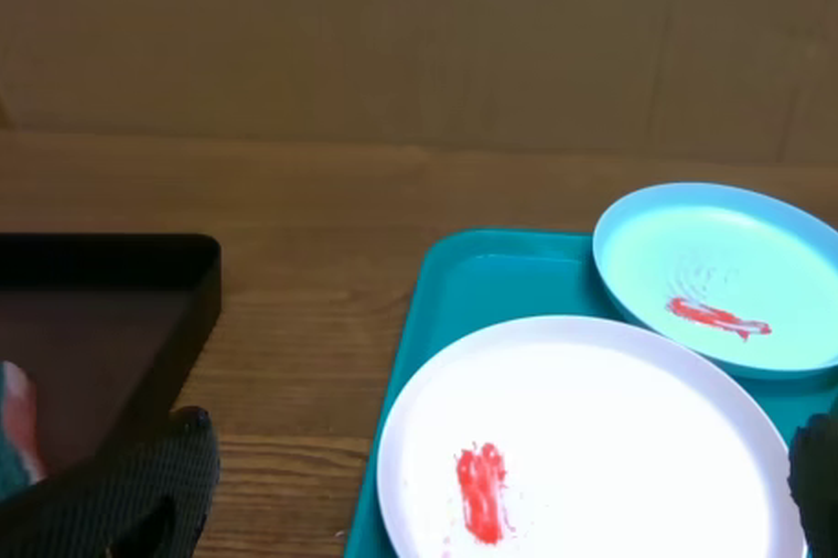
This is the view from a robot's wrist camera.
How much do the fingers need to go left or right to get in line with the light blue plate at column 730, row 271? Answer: 6.2 in right
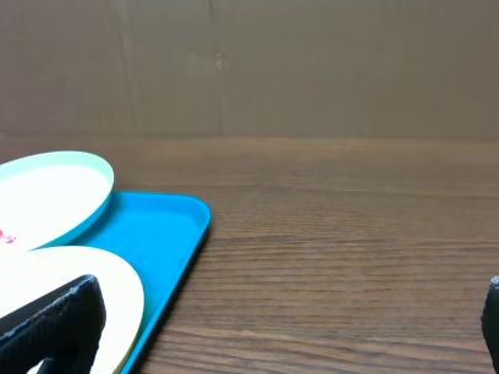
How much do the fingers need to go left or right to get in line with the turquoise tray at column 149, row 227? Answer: 6.0 in left
